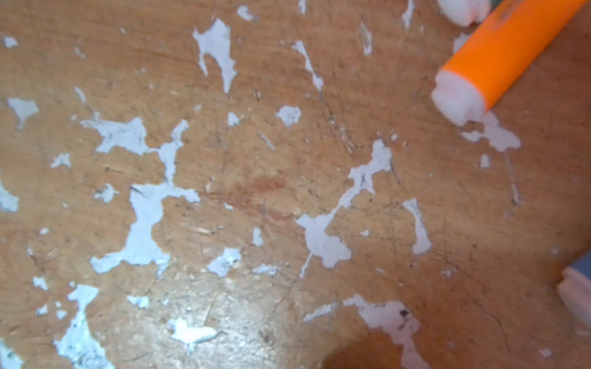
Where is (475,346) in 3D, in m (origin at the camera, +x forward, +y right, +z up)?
(0.087, 0.050, -0.043)

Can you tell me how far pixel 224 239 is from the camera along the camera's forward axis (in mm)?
104

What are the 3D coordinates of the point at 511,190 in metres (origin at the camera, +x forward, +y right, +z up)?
(0.085, 0.060, -0.002)

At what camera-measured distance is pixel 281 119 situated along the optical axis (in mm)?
101

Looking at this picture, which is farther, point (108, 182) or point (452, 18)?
point (108, 182)

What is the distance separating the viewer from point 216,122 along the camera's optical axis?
10.5 cm

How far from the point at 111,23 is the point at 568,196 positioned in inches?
5.47

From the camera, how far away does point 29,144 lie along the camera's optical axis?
0.118 meters

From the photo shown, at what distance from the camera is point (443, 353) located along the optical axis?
8.9 cm

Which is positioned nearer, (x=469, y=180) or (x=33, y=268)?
(x=469, y=180)

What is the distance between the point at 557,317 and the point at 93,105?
0.145 metres

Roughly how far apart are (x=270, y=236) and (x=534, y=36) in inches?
3.30

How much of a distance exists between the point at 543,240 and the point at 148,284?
0.114 metres

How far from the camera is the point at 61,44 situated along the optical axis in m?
0.117

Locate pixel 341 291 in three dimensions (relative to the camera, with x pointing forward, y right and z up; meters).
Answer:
(0.096, 0.014, -0.029)

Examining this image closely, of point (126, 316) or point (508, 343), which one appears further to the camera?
point (126, 316)

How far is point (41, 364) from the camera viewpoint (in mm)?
117

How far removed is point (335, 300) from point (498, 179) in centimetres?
5.6

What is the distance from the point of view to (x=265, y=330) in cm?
10.1

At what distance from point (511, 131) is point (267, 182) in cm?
7.0

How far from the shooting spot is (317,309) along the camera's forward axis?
9.7 centimetres
